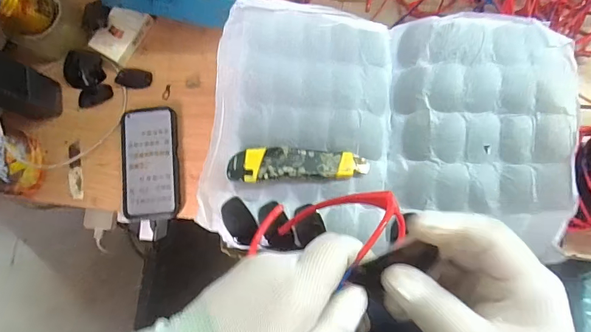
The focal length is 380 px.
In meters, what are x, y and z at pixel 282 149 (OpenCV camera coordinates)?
(-0.015, -0.019, 0.433)

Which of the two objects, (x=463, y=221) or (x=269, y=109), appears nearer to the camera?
(x=463, y=221)

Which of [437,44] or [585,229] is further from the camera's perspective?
[585,229]

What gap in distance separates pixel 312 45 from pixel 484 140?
0.750 feet

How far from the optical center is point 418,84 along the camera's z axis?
0.450 m

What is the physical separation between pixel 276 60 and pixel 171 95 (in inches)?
8.56

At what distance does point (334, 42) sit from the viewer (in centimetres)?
45.3

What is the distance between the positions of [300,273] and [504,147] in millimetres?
341

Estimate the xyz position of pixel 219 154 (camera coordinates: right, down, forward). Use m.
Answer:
(-0.089, -0.013, 0.446)

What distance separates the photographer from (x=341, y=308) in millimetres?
212

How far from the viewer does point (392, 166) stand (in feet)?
1.507

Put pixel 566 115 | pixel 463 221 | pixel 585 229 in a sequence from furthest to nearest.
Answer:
pixel 585 229 → pixel 566 115 → pixel 463 221

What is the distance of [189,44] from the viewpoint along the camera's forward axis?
59.1 centimetres

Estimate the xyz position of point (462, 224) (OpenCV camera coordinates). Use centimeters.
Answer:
(8.9, 3.1, 20.2)

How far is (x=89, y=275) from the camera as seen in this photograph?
33.60 inches

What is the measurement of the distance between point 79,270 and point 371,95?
2.490 ft

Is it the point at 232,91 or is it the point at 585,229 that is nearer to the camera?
the point at 232,91

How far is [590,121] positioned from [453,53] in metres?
0.277

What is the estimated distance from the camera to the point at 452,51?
1.466 feet

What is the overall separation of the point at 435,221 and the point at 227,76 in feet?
1.013

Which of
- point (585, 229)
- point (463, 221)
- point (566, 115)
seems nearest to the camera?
point (463, 221)

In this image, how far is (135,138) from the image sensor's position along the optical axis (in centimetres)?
55.9

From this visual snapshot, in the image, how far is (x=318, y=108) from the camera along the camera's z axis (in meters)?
0.448
